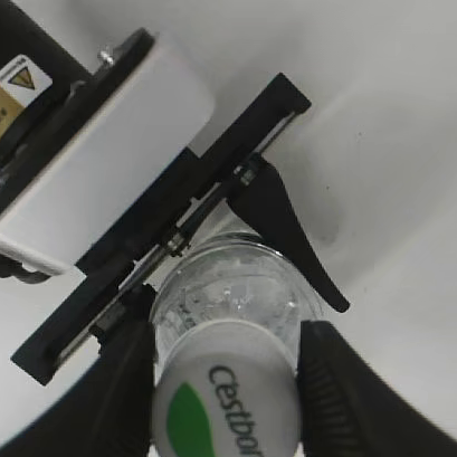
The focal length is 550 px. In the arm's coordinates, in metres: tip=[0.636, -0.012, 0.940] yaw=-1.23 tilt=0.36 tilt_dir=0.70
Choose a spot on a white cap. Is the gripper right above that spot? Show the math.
White cap: at (225, 421)
Going straight down, the gripper lands at: (229, 362)
Offset right in the image ≈ 0.001 m
Offset up in the image ≈ -0.007 m
Image right, in the arm's axes = (cos(yaw), sin(yaw)) = (cos(-1.23), sin(-1.23)) = (0.334, -0.942)
Image up, in the arm's axes = (-sin(yaw), cos(yaw)) = (0.942, 0.334)
Move = offset right × image right + offset up × image up = 0.001 × (0.334, -0.942) + (-0.007) × (0.942, 0.334) = (-0.006, -0.003) m
Target = tip + move = (0.636, -0.012) + (-0.006, -0.003) = (0.630, -0.015) m
Distance to move = √((-0.006)² + (-0.003)²) = 0.007 m
Lined up (within 0.02 m)? 0.007 < 0.02, so yes
